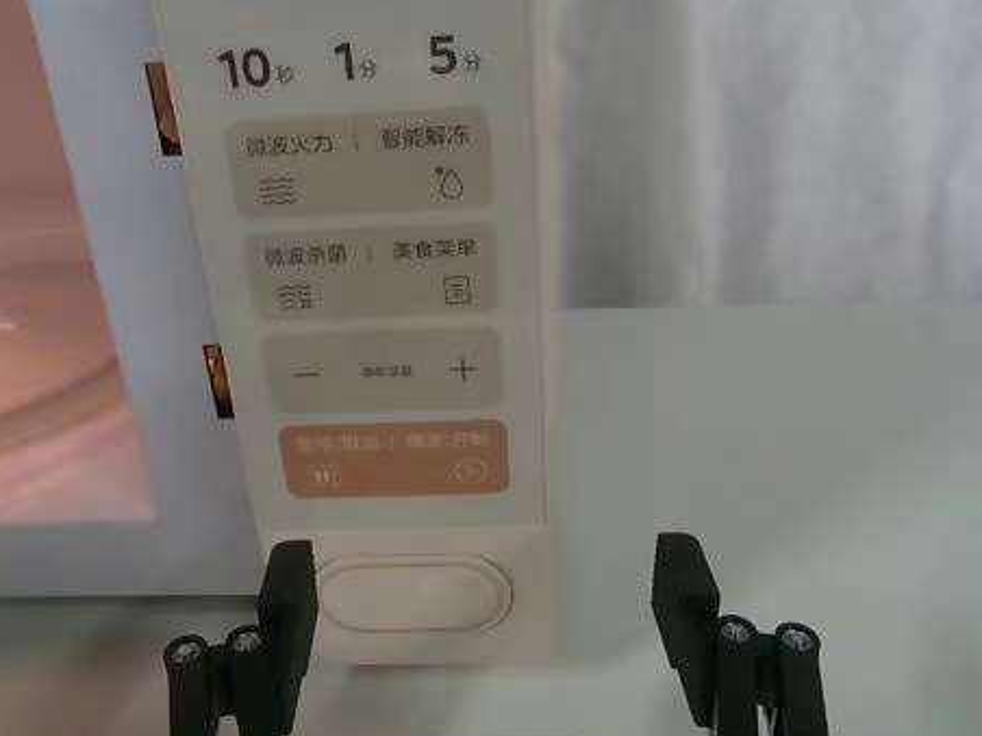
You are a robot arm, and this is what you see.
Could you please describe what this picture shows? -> A gripper with two black jaws is in front of a pale microwave's control panel, which has Chinese labels, several beige buttons and an orange one, next to a whitish surface and a light grey curtain-like backdrop.
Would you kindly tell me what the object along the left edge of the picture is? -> It is the door of a microwave, with a pinkish window.
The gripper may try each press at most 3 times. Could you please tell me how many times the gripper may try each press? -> It may try each press at most 3 times.
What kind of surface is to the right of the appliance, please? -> A plain, whitish surface
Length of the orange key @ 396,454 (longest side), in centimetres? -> 5.8 cm
